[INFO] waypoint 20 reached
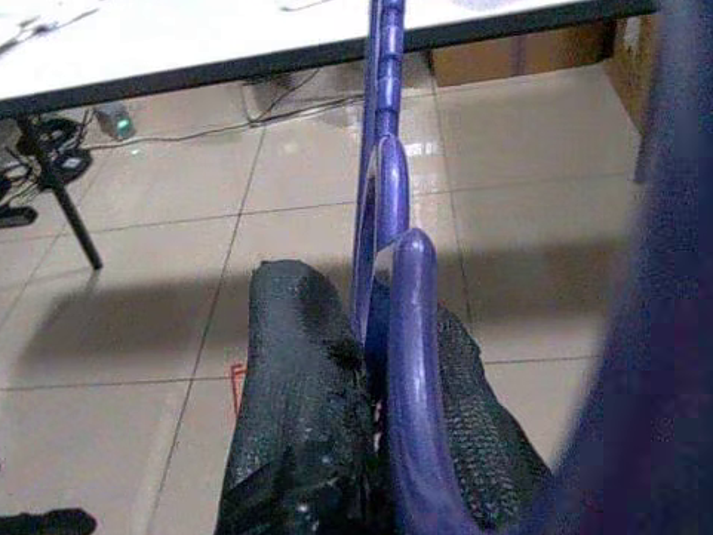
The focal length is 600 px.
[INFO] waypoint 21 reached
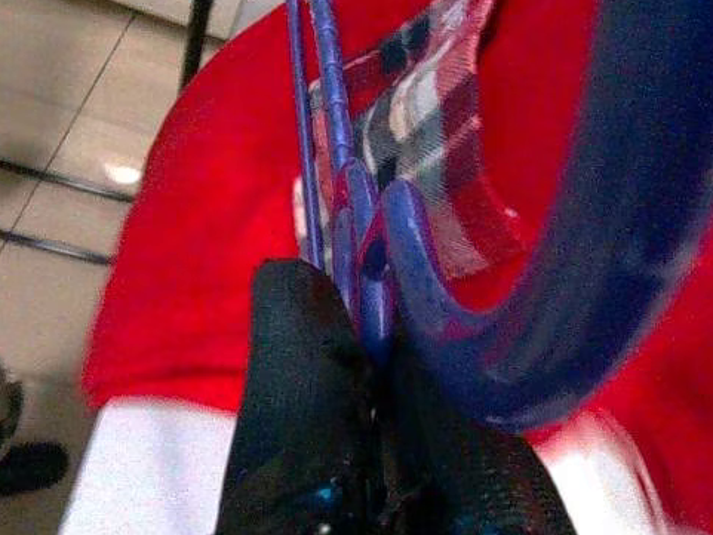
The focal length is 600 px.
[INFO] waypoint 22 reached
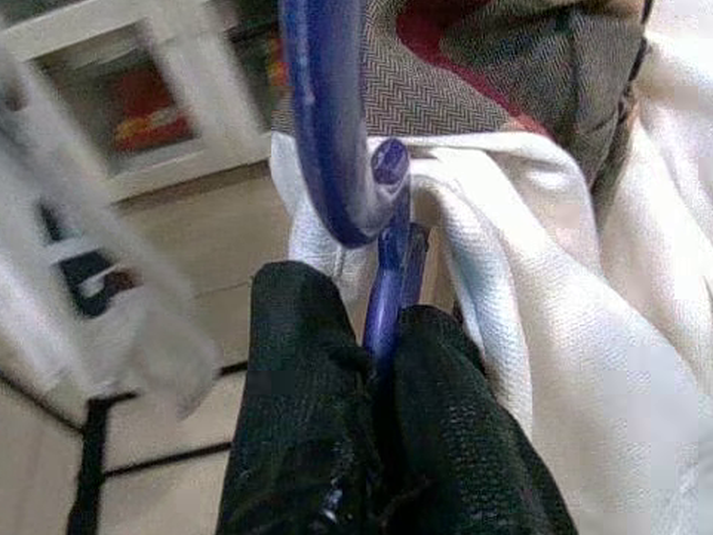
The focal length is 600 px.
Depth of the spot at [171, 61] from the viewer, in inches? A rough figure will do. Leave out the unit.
43

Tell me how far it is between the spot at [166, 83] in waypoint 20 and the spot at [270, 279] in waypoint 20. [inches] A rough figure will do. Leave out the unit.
18

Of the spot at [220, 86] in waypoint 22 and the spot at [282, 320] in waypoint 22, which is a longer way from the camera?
spot at [220, 86] in waypoint 22

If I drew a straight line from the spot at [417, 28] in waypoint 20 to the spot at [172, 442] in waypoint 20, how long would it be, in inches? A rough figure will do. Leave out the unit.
33

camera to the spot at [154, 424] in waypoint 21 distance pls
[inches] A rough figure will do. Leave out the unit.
8

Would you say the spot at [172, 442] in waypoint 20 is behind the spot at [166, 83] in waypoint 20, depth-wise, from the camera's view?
Yes.

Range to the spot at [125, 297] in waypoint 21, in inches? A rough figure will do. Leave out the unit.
9

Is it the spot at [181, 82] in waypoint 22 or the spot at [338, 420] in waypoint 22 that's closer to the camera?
spot at [338, 420] in waypoint 22

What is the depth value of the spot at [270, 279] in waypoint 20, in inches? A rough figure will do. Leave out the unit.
3

